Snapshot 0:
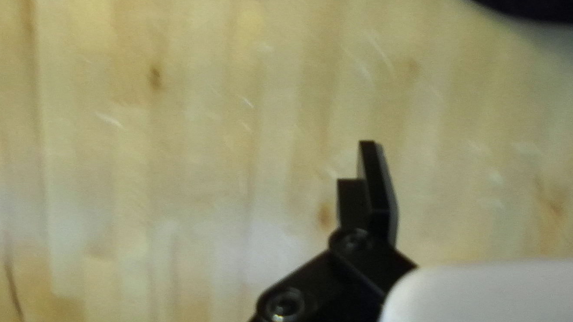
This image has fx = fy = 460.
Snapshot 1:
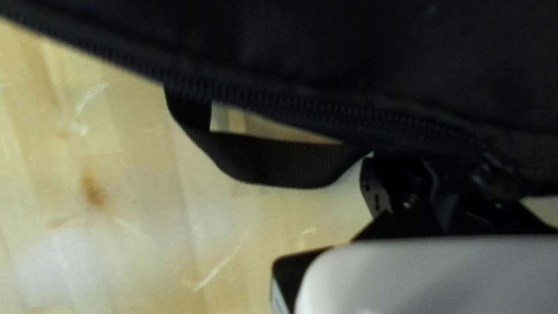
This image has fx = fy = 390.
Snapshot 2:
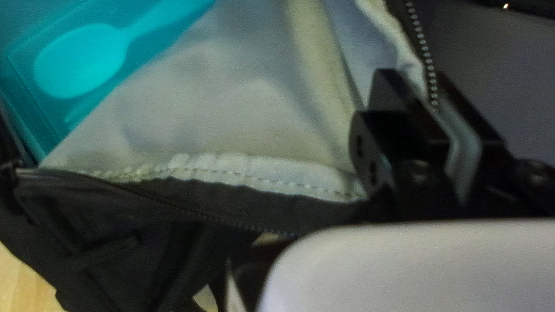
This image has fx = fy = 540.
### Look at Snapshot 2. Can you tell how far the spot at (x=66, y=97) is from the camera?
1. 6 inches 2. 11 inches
2

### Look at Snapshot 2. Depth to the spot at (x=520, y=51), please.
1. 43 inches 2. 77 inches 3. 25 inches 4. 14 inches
3

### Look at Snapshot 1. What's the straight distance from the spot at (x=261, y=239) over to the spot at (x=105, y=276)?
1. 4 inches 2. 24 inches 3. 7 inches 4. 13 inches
1

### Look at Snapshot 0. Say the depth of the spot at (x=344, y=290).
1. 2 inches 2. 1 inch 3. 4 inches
3

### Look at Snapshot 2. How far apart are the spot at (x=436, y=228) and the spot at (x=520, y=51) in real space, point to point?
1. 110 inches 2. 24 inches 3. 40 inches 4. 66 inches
2

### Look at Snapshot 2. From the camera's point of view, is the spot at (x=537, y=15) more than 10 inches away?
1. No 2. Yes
2

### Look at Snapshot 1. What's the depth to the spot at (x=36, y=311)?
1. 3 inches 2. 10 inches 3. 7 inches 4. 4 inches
2

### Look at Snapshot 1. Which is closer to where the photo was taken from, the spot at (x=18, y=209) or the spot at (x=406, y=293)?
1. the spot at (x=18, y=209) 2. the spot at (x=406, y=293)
2

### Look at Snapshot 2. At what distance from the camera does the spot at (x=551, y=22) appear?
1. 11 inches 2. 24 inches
2

